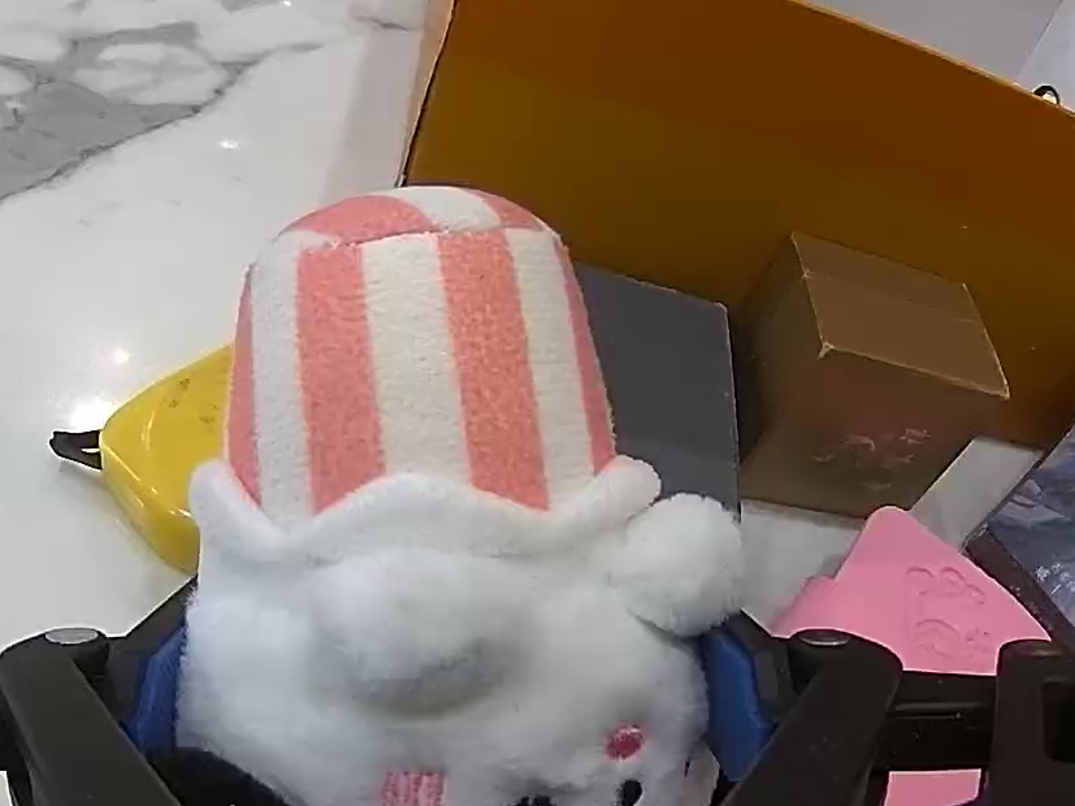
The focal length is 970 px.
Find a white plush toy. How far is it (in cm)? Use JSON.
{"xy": [445, 616], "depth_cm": 9.8}
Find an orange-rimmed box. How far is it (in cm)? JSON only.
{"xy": [683, 117], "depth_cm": 21.3}
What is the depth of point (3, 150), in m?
0.275
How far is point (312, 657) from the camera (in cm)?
10.1
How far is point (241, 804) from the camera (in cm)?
10.1
